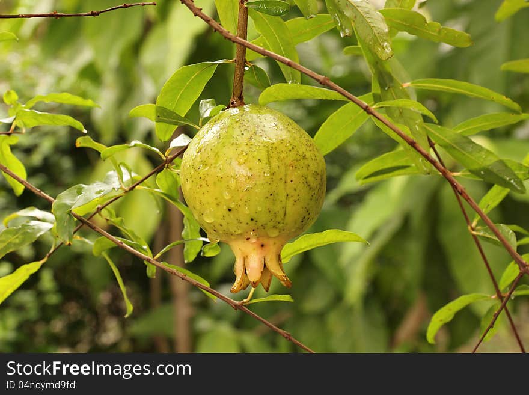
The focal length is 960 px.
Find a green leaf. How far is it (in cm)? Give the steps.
Position in the image: (464, 90)
Edges: (411, 82), (519, 106)
Span in the image = √((519 − 411)² + (106 − 82)²) = 111 px
Physical span ≈ 5.7 cm
Distance = focal length × physical span / span in the image = 960 × 5.7 / 111 = 49.3 cm
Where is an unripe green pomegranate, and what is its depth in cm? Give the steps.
Position in the image: (254, 187)
Edges: (245, 106), (267, 290)
Span in the image = √((267 − 245)² + (290 − 106)²) = 185 px
Physical span ≈ 8.3 cm
Distance = focal length × physical span / span in the image = 960 × 8.3 / 185 = 43.1 cm
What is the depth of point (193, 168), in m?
0.44
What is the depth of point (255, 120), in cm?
44.0
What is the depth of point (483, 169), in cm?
47.0
